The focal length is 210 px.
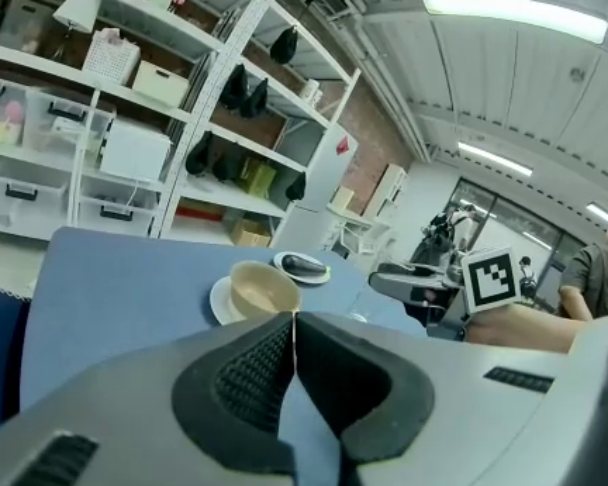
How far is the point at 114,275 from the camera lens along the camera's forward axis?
0.735 feet

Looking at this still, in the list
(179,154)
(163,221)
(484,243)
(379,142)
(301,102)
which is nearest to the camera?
(179,154)

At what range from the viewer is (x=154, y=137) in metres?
0.782

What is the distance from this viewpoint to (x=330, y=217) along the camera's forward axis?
2.454 metres

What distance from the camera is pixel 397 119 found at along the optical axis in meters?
2.955

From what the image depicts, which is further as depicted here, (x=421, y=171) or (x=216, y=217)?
(x=421, y=171)

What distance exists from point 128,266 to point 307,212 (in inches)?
73.05

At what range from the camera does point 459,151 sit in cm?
363.5

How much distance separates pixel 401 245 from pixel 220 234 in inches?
164.24

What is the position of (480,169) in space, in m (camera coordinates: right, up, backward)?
(3.850, 1.427, -3.706)

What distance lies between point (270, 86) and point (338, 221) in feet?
5.968

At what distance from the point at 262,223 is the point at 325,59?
58.48 inches

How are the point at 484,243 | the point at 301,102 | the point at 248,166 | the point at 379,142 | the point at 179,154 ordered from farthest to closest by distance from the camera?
the point at 484,243
the point at 379,142
the point at 248,166
the point at 301,102
the point at 179,154

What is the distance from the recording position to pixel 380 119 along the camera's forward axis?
2.941 m

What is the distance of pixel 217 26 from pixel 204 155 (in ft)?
3.567

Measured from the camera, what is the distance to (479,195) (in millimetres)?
3866

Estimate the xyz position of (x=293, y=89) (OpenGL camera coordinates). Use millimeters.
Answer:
(-88, 1510, -1762)

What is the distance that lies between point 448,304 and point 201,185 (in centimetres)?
144.4

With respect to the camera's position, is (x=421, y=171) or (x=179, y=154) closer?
(x=179, y=154)

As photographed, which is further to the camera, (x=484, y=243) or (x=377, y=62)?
(x=484, y=243)

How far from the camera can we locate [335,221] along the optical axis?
259.9 centimetres

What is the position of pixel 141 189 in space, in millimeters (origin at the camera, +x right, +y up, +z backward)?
(-935, 281, -999)

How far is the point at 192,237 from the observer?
4.890 feet
